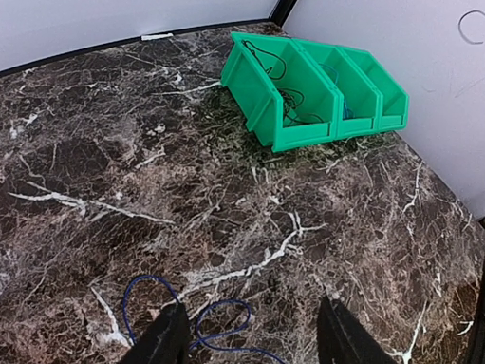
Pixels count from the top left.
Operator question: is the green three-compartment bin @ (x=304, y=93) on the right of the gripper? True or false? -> True.
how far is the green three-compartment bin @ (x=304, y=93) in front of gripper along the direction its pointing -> Estimated 42.4 cm.
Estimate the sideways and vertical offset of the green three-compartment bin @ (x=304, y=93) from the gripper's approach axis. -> You'd move 8.4 cm right and 4.2 cm down.
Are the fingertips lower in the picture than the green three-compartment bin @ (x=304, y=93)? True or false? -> True.
